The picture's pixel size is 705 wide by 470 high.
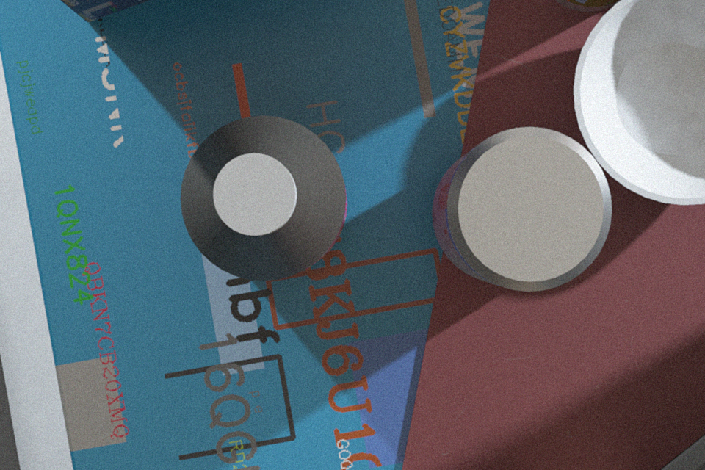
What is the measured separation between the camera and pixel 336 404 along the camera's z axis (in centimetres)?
71.6

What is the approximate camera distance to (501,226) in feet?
1.944

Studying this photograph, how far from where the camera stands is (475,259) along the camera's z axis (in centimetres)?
59.3

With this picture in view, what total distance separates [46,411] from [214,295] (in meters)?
0.860

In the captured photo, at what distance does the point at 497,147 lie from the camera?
1.944 feet

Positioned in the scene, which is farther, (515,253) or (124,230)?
(124,230)

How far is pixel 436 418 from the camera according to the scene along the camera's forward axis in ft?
2.343

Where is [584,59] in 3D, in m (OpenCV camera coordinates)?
(0.106, -0.080, 0.680)

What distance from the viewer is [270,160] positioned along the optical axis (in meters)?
0.542

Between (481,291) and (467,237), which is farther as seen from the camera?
(481,291)

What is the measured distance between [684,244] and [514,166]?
0.517ft

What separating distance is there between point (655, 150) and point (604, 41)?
6.0 centimetres

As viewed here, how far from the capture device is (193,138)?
71.7cm

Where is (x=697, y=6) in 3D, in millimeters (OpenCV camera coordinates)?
(161, -107, 695)

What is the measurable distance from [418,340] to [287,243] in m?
0.161

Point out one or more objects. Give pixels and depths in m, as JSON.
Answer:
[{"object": "bottle", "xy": [264, 198], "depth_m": 0.542}]

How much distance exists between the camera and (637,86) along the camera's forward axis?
0.711 meters
